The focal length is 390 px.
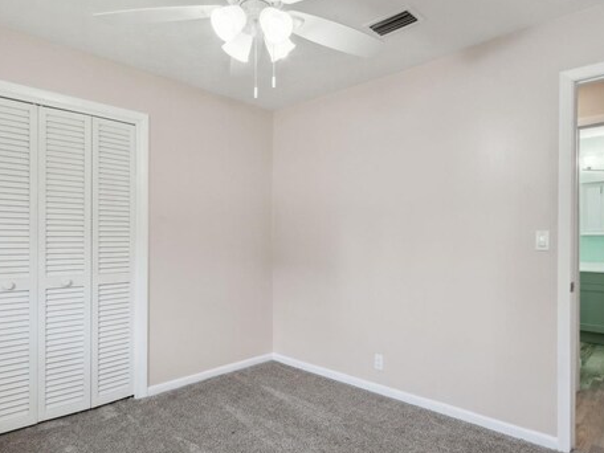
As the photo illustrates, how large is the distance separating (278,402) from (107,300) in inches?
56.4

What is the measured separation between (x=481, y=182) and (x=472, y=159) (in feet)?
0.53

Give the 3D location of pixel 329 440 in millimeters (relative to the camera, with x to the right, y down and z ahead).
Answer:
(161, 1266, 2262)

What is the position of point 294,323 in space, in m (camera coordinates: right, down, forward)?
(-0.07, 0.92, 3.65)

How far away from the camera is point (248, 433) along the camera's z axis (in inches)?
92.5

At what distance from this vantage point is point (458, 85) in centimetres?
264

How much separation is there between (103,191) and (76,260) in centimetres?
51

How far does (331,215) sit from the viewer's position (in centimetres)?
337

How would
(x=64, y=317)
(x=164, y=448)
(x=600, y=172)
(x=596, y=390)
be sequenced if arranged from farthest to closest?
1. (x=600, y=172)
2. (x=596, y=390)
3. (x=64, y=317)
4. (x=164, y=448)

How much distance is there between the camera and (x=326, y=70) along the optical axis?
9.60 feet

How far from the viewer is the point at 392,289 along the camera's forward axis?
2.94 meters

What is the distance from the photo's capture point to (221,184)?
345 cm

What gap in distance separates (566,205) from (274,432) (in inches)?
84.5

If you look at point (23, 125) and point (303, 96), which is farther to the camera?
point (303, 96)

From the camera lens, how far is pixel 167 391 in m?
3.00

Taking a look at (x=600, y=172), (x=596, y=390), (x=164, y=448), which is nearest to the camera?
(x=164, y=448)

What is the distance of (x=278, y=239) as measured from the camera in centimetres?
381

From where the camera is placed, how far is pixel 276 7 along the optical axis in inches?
66.1

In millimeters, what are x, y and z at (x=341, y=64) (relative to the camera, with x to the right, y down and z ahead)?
(276, -1139, 2810)

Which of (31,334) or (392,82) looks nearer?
(31,334)

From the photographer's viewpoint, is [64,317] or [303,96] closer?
[64,317]

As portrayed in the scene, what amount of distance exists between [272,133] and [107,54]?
1578mm

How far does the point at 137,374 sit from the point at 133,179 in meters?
1.45
